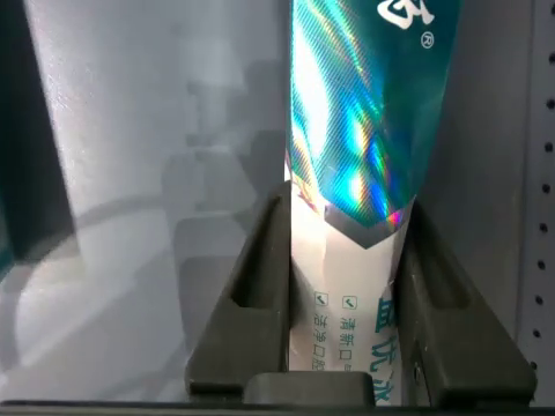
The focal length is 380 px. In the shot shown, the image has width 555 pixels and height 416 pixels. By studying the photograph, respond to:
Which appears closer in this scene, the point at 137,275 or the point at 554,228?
the point at 137,275

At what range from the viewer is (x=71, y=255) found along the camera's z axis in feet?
0.479

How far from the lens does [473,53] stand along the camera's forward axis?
189 mm

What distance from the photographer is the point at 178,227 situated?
0.152 m

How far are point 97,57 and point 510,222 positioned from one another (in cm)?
22.1

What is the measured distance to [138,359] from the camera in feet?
0.493

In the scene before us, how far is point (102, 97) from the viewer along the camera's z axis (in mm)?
145

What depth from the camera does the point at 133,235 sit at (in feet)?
0.475

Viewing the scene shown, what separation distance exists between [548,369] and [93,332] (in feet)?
0.833

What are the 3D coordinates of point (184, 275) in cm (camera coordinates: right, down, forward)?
(-3.7, 2.7, 15.4)

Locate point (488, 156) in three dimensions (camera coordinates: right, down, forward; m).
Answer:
(0.116, -0.028, 0.199)

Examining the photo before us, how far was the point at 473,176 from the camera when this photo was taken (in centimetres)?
20.0

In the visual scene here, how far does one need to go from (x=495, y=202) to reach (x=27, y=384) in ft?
0.772

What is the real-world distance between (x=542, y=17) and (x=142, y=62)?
0.198m

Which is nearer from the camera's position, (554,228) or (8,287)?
(8,287)

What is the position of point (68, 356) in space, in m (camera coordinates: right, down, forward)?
(-0.078, 0.056, 0.147)

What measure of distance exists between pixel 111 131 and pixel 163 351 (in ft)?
0.288

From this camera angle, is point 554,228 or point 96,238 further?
point 554,228

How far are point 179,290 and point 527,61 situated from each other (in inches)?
8.27

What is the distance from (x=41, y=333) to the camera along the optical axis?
0.147 m

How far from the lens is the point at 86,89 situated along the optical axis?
0.476ft
